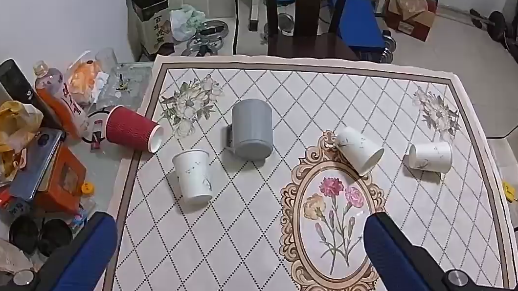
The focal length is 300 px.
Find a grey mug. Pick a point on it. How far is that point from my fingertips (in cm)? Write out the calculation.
Where the fingertips would meet: at (237, 204), depth ≈ 13.1 cm
Grey mug: at (250, 130), depth ≈ 57.7 cm
Forward = object depth − fingertip depth = 57.7 − 13.1 = 44.6 cm
Right of the fingertips ≈ 2.4 cm
Down from the fingertips ≈ -2.7 cm
Total distance = √(forward² + right² + down²) = √(44.6² + 2.4² + (-2.7)²) = 44.7 cm
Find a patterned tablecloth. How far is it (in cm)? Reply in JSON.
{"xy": [407, 98], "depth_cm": 70.9}
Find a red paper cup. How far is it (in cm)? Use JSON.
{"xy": [132, 128], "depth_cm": 60.1}
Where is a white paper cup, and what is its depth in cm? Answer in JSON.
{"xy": [192, 176], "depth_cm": 54.2}
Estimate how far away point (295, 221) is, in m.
0.540
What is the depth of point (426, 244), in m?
0.484
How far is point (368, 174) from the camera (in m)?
0.590
